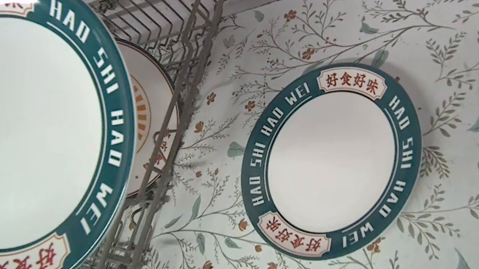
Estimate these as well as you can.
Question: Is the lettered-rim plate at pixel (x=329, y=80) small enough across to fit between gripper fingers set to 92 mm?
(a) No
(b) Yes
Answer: (a) No

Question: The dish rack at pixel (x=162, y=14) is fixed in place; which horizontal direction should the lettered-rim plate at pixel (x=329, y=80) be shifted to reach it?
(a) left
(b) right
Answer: (a) left

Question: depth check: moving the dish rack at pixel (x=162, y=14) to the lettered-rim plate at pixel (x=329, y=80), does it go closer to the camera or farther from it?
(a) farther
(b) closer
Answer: (b) closer

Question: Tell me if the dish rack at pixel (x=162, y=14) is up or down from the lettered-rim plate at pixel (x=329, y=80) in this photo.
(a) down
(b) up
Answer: (b) up

